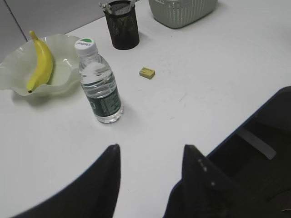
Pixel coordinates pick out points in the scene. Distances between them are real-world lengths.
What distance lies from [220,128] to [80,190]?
37.3 centimetres

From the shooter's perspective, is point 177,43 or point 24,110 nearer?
point 24,110

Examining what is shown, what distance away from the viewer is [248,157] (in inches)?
44.08

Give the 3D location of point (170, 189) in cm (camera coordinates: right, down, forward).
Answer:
(3.8, 13.8, 34.8)

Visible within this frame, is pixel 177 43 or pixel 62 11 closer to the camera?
pixel 177 43

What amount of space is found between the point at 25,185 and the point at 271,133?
3.915 feet

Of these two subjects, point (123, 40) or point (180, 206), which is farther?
point (123, 40)

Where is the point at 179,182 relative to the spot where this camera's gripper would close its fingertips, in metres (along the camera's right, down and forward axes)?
(0.051, 0.094, 0.236)

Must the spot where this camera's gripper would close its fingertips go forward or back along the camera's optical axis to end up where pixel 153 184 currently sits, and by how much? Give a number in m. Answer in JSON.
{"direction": "forward", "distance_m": 0.236}

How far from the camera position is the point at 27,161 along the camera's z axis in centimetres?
40.7

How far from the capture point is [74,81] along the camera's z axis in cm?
50.9

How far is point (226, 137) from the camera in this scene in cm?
40.0

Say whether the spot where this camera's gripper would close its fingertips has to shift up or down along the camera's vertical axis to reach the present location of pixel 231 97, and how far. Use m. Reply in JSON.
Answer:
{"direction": "up", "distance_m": 0.041}

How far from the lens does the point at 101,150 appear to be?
0.406 metres

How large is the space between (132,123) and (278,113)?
1000mm

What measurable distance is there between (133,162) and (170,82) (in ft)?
0.681

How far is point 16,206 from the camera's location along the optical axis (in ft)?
1.162

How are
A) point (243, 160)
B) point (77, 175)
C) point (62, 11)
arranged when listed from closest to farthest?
point (77, 175)
point (62, 11)
point (243, 160)

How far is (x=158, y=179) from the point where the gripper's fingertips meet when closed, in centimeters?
25.9

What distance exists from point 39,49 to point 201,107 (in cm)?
41.4

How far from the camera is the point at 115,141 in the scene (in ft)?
1.365

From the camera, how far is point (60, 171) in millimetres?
387

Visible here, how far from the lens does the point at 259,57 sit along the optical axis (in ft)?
1.747

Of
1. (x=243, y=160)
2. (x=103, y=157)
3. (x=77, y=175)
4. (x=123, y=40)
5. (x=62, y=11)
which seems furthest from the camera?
(x=243, y=160)

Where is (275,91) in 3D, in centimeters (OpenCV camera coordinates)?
(26.3, -1.7, 45.8)

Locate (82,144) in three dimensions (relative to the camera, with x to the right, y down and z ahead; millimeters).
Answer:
(-119, 83, 419)

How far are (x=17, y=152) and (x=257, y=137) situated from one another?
1093 mm
